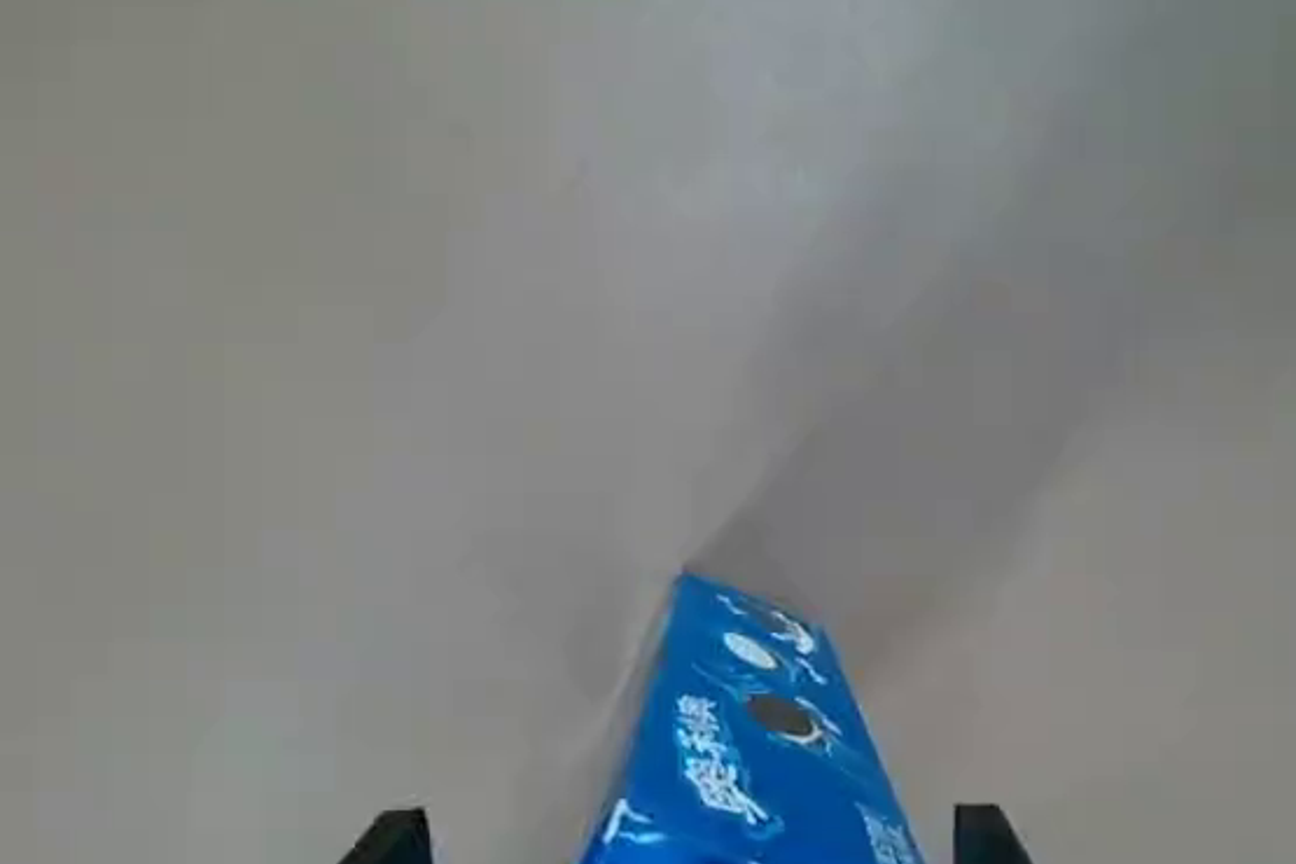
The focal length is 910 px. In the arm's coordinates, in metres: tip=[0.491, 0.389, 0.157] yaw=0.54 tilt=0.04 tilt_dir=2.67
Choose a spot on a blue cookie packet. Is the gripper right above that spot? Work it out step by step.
Blue cookie packet: at (760, 785)
Spot straight below the gripper: (701, 813)
Gap right in the image ≈ 0.011 m
Gap up in the image ≈ 0.006 m
Image right, in the arm's axes = (cos(yaw), sin(yaw)) = (cos(0.54), sin(0.54)) = (0.858, 0.514)
Image up, in the arm's axes = (-sin(yaw), cos(yaw)) = (-0.514, 0.858)
Move = gap right × image right + gap up × image up = 0.011 × (0.858, 0.514) + 0.006 × (-0.514, 0.858) = (0.006, 0.011) m
New position = tip + move = (0.491, 0.389) + (0.006, 0.011) = (0.497, 0.400) m
Distance to move = √(0.006² + 0.011²) = 0.013 m
Lined up (within 0.02 m)? 0.013 < 0.02, so yes
